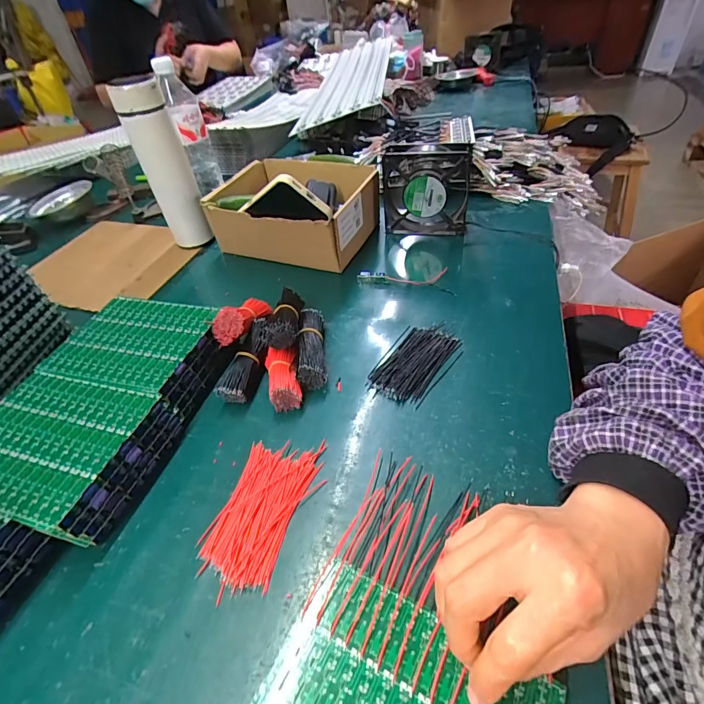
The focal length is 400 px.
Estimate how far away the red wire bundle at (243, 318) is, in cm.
45.9
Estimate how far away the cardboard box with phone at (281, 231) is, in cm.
59.6
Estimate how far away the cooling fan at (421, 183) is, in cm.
58.7
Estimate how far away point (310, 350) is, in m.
0.427
